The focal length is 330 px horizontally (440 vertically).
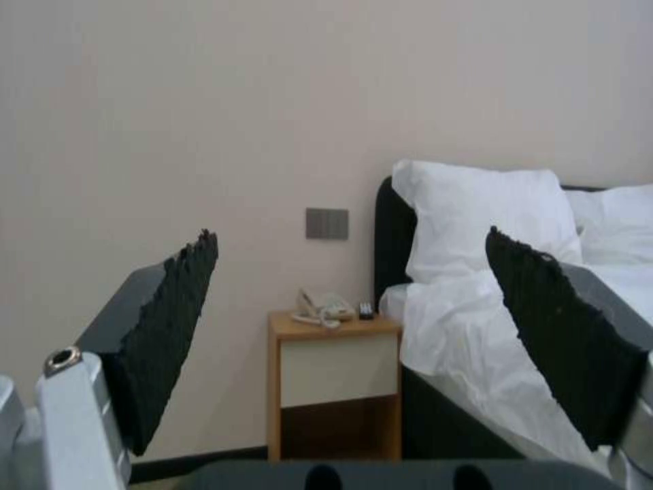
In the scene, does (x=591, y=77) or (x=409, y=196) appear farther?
(x=591, y=77)

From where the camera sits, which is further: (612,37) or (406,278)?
(612,37)

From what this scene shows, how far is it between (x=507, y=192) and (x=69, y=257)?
1.55 meters

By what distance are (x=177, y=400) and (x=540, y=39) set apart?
1930 millimetres

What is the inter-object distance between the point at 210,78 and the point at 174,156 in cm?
24.8

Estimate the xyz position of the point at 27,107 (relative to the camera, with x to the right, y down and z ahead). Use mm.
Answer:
(-958, -329, 1047)

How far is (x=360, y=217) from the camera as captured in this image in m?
1.35

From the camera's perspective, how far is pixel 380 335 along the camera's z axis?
102.3 cm

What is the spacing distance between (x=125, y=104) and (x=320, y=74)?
2.280ft

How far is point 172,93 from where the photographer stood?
45.50 inches

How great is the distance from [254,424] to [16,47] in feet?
4.00

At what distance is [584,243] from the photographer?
4.363 ft

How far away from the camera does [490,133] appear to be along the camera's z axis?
1494 millimetres

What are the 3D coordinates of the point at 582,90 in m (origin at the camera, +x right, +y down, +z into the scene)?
(1.251, -0.571, 1.619)

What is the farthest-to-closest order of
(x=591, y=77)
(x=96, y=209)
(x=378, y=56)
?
(x=591, y=77)
(x=378, y=56)
(x=96, y=209)

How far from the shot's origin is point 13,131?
103.9cm

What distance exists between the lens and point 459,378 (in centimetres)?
76.3

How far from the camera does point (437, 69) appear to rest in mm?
1410

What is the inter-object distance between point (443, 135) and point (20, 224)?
61.61 inches

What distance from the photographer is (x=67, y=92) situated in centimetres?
107.4

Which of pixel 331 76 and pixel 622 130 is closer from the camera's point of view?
pixel 331 76

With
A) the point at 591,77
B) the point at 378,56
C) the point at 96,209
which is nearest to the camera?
the point at 96,209

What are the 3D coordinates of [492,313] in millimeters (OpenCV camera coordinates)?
(360, 113, 725)
